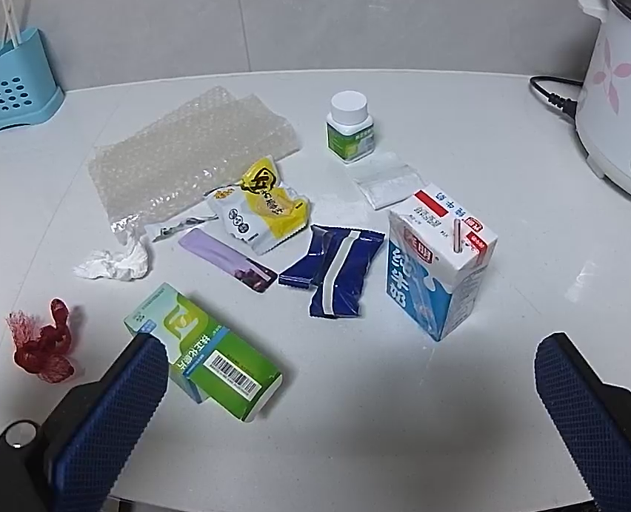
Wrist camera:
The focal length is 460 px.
[request] distance from camera to the spot at <61, 105>? Roughly is fine.
[reply] Roughly 62 centimeters.
[request] What's the additional depth of the spot at <297, 168> compared with the spot at <542, 287>? Roughly is fine.
[reply] Roughly 11 centimeters.
[request] From the camera, how far is the spot at <362, 75>? Roughly is fine.
[reply] Roughly 59 centimeters.
[request] Can you measure the spot at <180, 439> to the spot at <61, 105>? Roughly is fine.
[reply] Roughly 56 centimeters.
